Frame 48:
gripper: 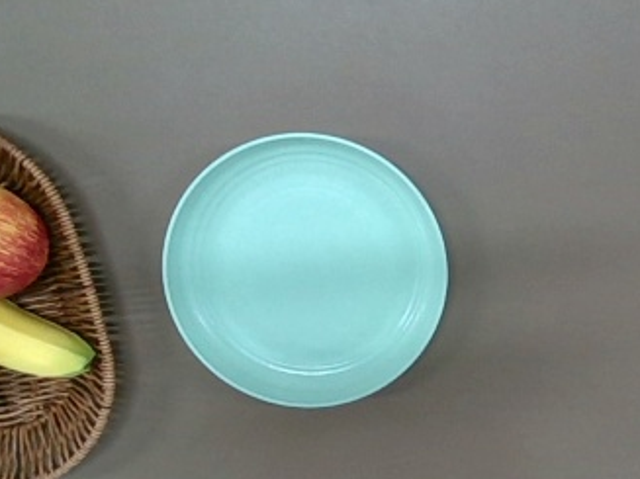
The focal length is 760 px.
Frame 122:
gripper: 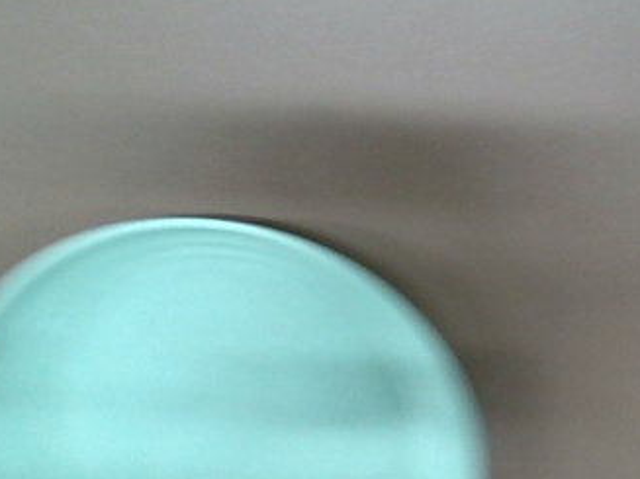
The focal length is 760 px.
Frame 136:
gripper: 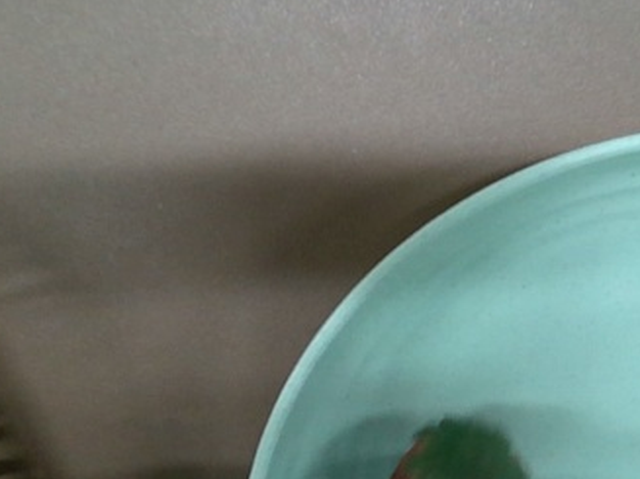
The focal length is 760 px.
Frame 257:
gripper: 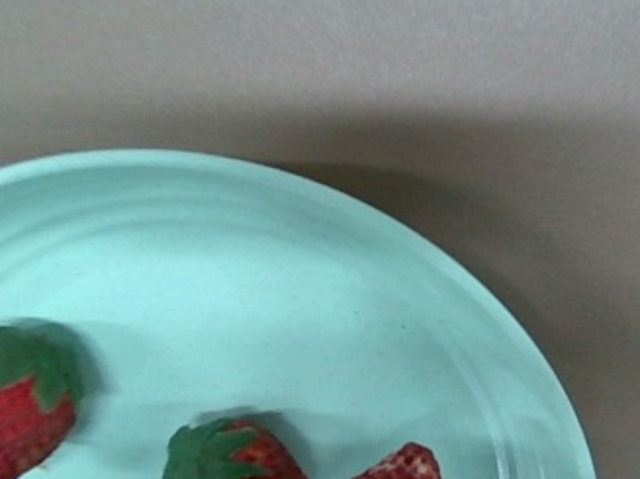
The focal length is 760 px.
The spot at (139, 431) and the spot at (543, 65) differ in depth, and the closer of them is the spot at (543, 65).
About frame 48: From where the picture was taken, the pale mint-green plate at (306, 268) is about 55.6 centimetres away.
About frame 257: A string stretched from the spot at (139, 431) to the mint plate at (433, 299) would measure 8.5 centimetres.
